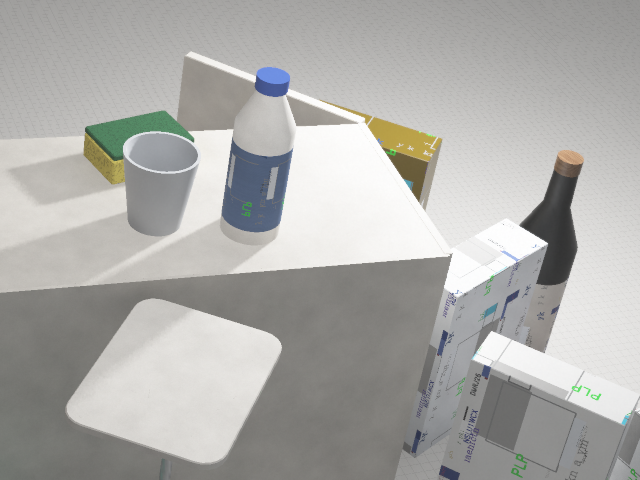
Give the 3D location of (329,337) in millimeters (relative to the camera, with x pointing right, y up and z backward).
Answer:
(9, -94, -1393)

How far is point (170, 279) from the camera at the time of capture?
1.284m

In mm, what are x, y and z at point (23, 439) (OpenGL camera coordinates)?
(-274, -185, -1338)

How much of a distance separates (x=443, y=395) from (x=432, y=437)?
6.3 centimetres

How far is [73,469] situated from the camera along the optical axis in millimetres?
1383

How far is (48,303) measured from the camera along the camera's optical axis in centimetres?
125.4

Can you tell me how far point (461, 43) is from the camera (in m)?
2.490

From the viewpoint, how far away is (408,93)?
2.312 m

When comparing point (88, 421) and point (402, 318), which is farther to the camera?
point (402, 318)

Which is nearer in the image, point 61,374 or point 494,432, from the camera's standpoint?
point 61,374

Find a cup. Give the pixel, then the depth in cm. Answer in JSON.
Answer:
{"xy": [158, 190], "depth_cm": 129.5}

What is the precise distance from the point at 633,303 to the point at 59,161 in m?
0.865

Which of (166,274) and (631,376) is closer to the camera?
(166,274)

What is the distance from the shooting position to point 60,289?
1.250 m

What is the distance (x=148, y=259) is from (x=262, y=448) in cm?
26.3

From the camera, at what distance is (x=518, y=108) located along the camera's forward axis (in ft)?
7.641

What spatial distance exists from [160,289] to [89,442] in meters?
0.185

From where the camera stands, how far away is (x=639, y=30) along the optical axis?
8.698 feet
